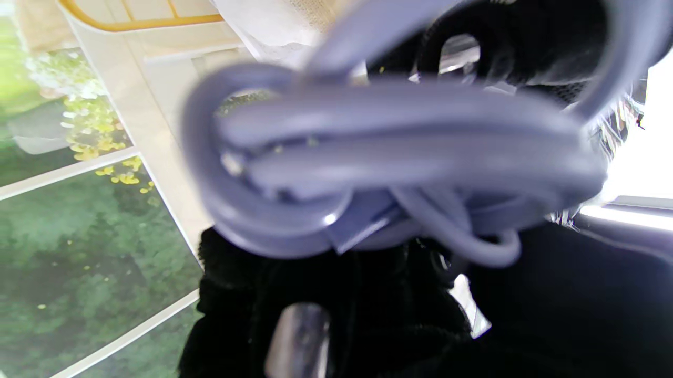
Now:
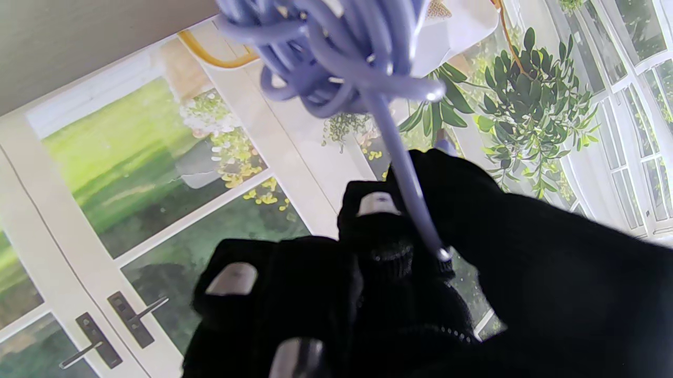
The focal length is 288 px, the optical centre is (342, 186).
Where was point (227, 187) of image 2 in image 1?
[76, 158]
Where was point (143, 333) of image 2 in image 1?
out of view
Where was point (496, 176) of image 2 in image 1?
hidden
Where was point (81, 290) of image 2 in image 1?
out of view
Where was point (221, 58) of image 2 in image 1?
[95, 17]
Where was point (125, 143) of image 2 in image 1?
out of view
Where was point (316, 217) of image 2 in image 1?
[183, 205]
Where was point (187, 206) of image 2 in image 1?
[17, 172]
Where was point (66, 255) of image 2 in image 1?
out of view
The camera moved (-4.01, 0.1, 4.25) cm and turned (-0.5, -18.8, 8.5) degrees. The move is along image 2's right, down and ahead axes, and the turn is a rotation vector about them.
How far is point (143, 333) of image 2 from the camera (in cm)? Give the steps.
In image 1: out of view, so can't triangulate
Depth ≈ 34.2 cm
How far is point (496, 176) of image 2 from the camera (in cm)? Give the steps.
In image 1: hidden, so can't triangulate
Depth ≈ 52.8 cm
